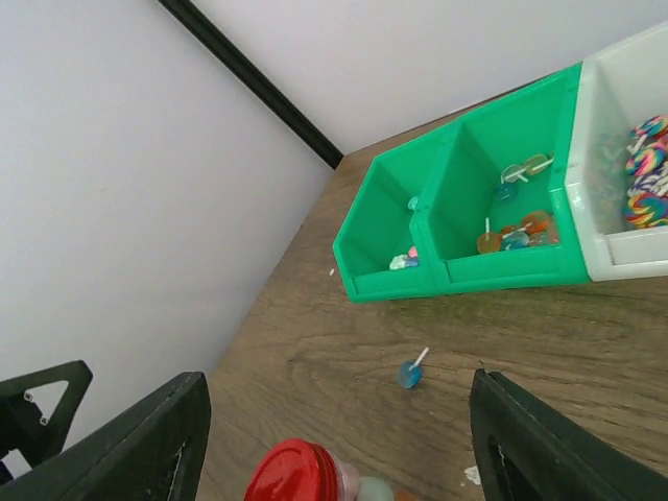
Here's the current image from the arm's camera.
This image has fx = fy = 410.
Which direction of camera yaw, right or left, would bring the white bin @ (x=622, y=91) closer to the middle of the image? Right
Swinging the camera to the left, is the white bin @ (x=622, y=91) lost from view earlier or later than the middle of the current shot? Earlier
